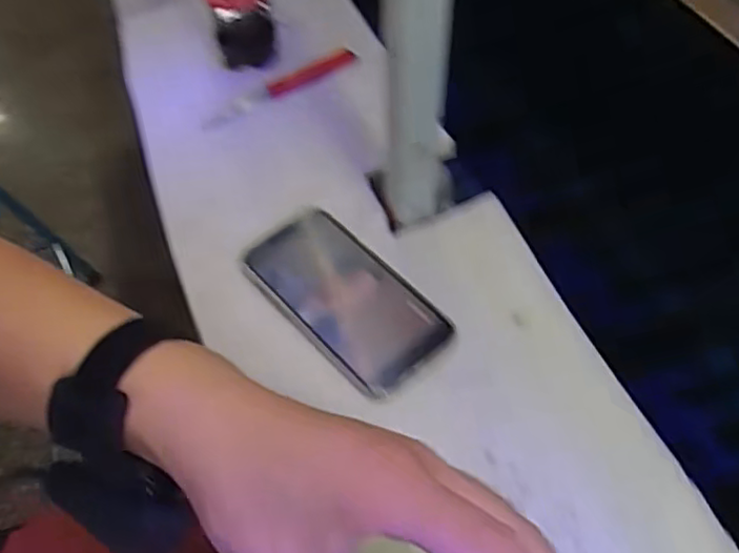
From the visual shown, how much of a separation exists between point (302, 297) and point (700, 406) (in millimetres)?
311

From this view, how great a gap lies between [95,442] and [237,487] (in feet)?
0.246

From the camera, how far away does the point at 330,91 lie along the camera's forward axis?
65.1 cm

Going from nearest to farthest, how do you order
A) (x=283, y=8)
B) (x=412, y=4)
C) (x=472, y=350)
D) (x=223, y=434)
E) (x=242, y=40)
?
(x=223, y=434)
(x=412, y=4)
(x=472, y=350)
(x=242, y=40)
(x=283, y=8)

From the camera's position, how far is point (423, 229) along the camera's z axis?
53.4 centimetres

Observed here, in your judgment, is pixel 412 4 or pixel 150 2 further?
pixel 150 2

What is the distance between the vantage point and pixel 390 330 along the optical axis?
477 mm

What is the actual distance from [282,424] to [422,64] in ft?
0.907

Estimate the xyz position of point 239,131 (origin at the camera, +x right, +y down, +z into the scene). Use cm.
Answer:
(-12.1, -13.3, 63.0)

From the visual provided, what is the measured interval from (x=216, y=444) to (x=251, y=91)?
18.82 inches

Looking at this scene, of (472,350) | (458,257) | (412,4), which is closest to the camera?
(412,4)

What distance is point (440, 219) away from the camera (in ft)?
1.765

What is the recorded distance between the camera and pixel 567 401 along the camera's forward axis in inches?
17.45

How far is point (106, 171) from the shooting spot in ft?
5.825

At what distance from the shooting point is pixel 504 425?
0.440m

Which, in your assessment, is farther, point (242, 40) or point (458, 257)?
point (242, 40)

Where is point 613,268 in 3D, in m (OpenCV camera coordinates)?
(0.207, -0.007, 0.592)

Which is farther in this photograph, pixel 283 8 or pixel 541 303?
pixel 283 8

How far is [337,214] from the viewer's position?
54.2 centimetres

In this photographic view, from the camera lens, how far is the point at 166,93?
2.147 feet

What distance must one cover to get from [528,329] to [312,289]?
0.502ft

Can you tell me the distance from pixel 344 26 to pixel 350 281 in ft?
1.092

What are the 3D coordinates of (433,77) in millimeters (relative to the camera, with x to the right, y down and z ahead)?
(41, -129, 448)
